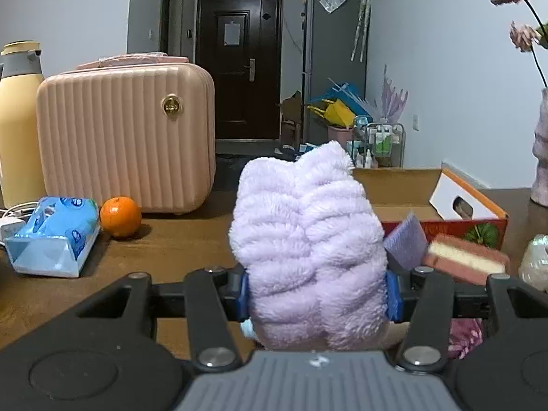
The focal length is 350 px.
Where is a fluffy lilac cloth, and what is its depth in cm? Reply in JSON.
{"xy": [305, 232], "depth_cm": 12.4}
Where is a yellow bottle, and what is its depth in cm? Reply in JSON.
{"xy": [17, 165], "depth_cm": 45.9}
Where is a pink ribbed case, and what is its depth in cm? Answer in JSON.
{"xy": [109, 135], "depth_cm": 46.7}
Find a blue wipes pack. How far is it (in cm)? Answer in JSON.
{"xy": [54, 243], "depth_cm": 31.5}
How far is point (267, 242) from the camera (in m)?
0.12
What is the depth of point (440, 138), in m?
1.68
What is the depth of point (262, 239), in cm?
12.0
